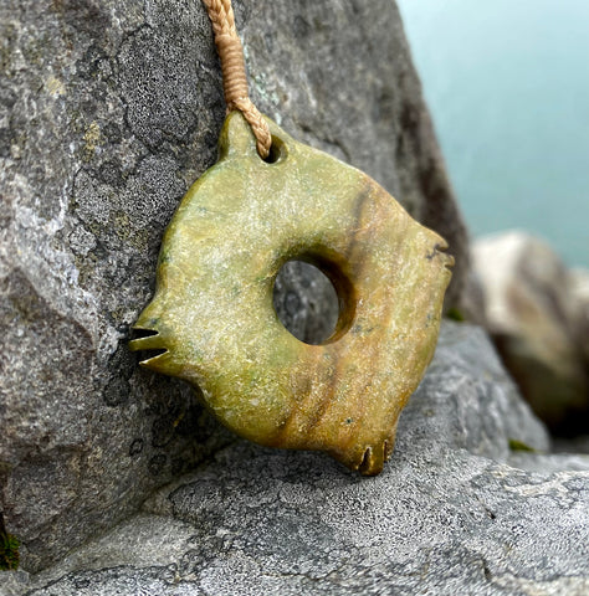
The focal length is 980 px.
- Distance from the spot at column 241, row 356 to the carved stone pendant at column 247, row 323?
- 0.5 cm
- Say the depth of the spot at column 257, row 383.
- 14.2 cm
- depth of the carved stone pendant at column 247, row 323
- 14.3 cm
